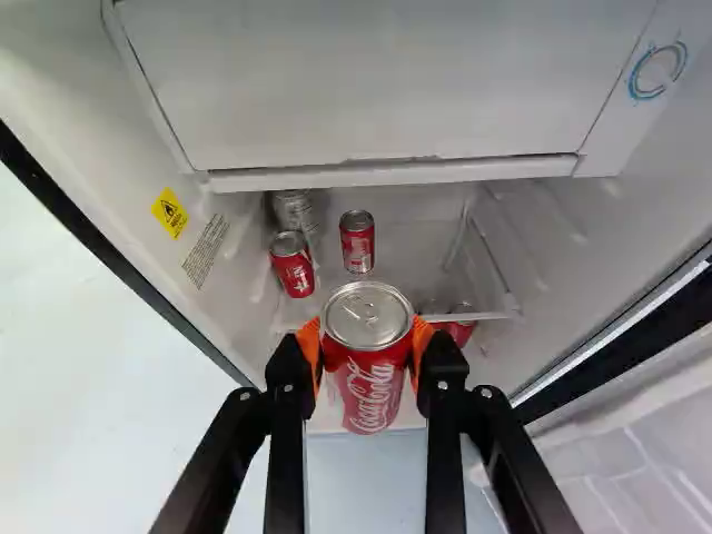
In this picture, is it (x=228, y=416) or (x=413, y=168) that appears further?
(x=413, y=168)

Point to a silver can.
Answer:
(290, 206)

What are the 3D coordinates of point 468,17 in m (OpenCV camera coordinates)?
(0.062, -0.157, 0.156)

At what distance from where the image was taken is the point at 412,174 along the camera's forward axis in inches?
9.59

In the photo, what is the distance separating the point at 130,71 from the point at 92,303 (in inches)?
44.14

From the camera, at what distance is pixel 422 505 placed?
0.562 m

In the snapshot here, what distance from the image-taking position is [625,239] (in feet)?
0.794

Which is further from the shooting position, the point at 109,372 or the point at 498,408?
the point at 109,372

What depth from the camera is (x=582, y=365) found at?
0.303m

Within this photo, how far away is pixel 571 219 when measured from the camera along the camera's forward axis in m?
0.302

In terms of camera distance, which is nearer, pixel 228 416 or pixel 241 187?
pixel 228 416

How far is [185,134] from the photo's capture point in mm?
198

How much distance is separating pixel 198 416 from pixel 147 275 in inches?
26.52

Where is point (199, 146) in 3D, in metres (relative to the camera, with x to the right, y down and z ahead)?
(-0.130, -0.103, 0.207)

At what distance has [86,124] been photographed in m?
0.136

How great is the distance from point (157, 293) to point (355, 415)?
0.595 ft

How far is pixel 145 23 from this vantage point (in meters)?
0.149

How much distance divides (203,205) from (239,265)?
8.7cm

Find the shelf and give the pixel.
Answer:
(412, 244)
